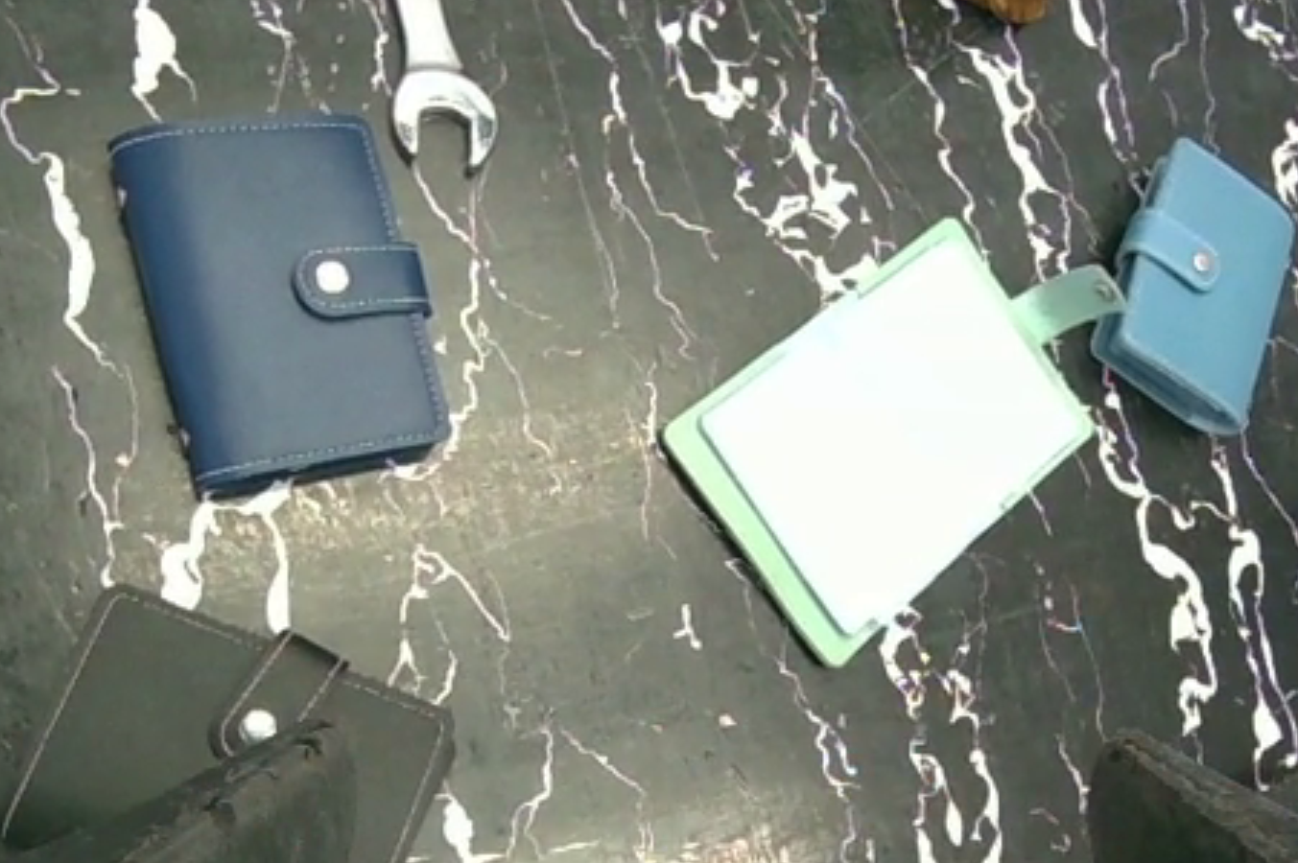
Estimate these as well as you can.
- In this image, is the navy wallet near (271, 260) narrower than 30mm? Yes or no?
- No
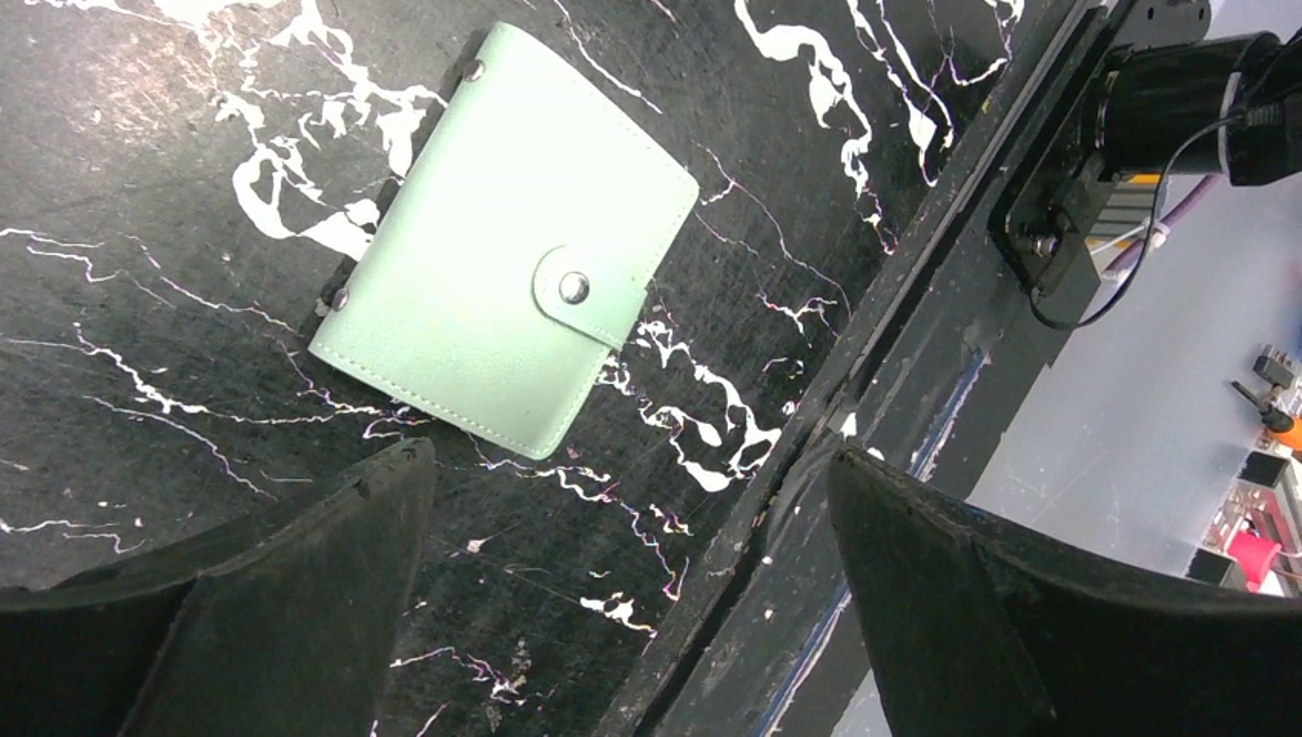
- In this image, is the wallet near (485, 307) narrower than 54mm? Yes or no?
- No
